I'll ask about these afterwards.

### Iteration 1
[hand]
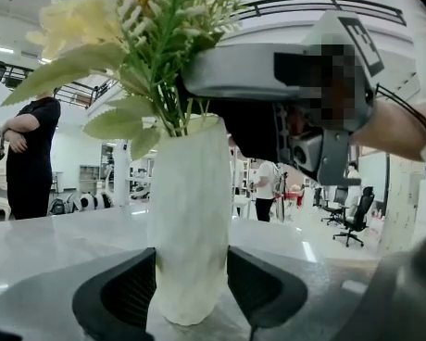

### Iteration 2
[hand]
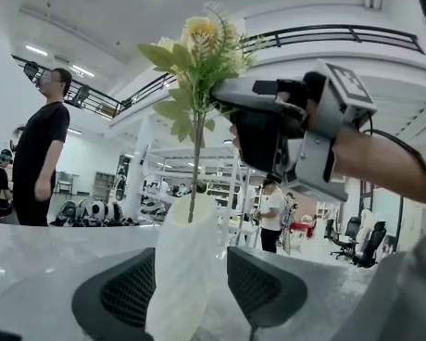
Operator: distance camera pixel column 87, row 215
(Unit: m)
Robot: 1.739 meters
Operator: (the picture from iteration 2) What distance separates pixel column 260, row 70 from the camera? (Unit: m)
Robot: 1.634 meters
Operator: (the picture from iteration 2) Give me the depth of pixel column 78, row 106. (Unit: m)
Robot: 3.136 meters
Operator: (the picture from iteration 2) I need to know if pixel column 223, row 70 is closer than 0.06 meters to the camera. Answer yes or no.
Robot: no
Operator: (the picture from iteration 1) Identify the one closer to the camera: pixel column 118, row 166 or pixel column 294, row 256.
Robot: pixel column 294, row 256
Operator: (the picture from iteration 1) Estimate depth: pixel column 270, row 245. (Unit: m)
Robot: 0.287 meters
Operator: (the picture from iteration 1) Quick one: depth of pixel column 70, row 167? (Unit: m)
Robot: 3.453 meters
